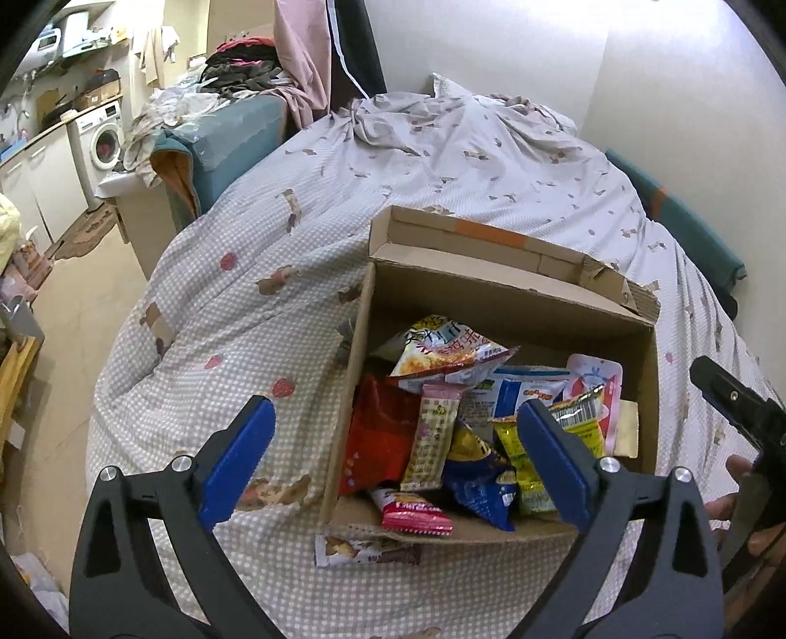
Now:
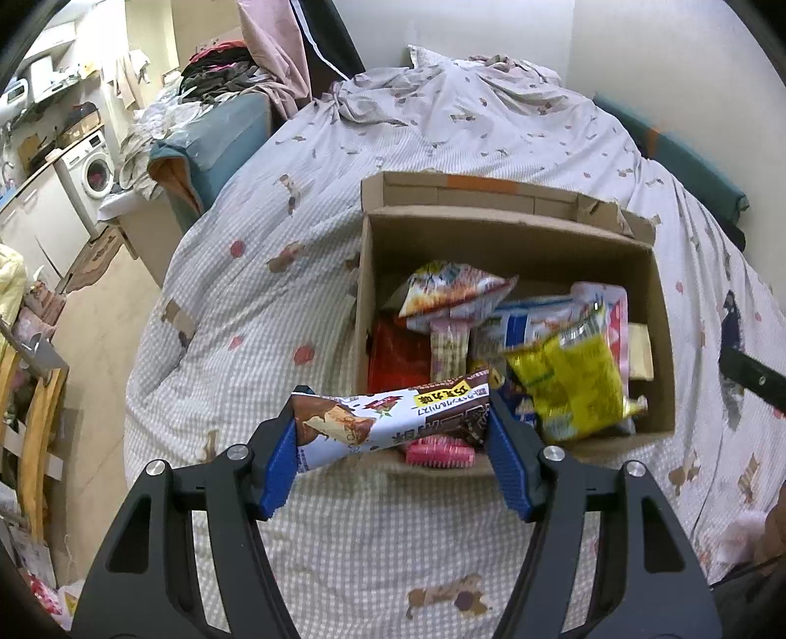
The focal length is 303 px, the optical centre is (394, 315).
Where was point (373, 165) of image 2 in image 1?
[380, 193]
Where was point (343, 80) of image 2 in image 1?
[362, 97]
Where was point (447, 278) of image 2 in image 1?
[445, 337]
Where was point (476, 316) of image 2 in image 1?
[470, 381]
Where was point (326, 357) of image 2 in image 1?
[306, 395]
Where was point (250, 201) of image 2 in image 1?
[249, 212]
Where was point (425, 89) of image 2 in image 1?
[442, 121]
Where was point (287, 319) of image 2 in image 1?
[270, 346]
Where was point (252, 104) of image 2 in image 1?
[268, 108]
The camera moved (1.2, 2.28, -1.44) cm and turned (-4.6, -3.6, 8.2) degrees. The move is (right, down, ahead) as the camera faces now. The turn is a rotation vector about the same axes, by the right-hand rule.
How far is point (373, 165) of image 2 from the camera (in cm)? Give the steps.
Match in image 1: (380, 193)
Lens distortion: too large to triangulate
Depth by eye ≈ 53.4 cm
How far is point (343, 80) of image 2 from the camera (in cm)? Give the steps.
Match in image 1: (362, 97)
Lens distortion: too large to triangulate
Depth by eye ≈ 94.2 cm
